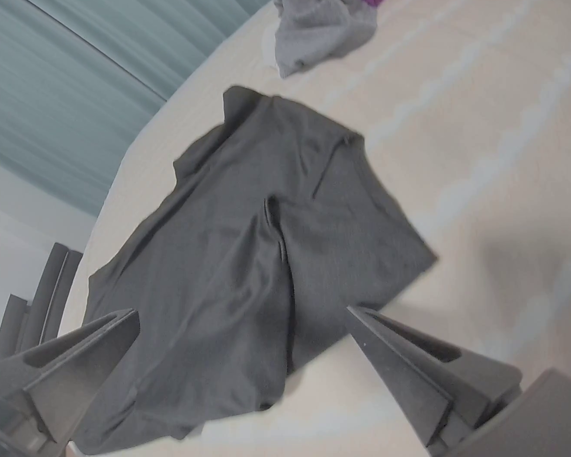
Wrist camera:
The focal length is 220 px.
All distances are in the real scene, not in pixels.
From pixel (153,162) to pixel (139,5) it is 116.9 cm.
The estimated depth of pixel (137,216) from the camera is 40.7 cm.
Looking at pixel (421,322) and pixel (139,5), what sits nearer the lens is pixel (421,322).
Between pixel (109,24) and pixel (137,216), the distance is 138.1 cm.
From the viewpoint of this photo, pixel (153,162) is 51.8 cm away.
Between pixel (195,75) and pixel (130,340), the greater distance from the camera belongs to pixel (195,75).
